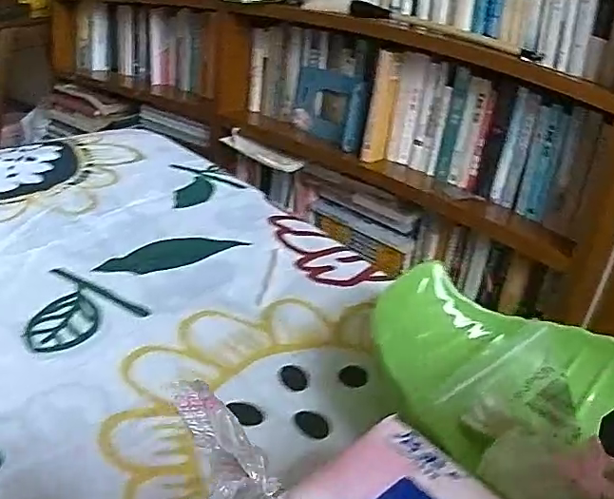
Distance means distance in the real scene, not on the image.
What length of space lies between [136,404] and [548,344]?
23.5 cm

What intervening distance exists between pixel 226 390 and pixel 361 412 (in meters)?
0.07

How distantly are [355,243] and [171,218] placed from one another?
2.479ft

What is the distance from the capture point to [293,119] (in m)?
1.19

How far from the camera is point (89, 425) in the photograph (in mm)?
255

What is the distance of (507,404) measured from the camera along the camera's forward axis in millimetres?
288

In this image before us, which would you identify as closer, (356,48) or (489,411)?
(489,411)

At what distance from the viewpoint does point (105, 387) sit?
0.28m

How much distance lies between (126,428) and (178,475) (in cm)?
3.8

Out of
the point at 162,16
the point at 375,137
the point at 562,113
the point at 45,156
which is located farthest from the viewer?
the point at 162,16

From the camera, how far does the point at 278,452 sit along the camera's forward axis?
26.0 centimetres

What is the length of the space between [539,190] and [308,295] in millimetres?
649

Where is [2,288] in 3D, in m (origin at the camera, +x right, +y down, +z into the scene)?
(-0.192, 0.018, 0.337)

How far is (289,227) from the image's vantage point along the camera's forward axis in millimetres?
461

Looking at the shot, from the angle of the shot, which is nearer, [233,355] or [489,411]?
[489,411]

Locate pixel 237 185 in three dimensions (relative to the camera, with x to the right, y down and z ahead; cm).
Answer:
(-6.1, -5.7, 52.0)

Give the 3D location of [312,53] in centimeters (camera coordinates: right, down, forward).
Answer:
(1.5, -39.0, 112.0)

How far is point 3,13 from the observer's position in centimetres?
185.8

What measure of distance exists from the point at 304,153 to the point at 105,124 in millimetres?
689

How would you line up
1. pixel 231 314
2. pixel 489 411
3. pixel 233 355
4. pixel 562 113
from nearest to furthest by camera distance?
pixel 489 411, pixel 233 355, pixel 231 314, pixel 562 113

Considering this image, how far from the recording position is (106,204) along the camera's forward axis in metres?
0.45

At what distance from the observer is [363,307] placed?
1.244 feet

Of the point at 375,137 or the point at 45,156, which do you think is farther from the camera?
the point at 375,137
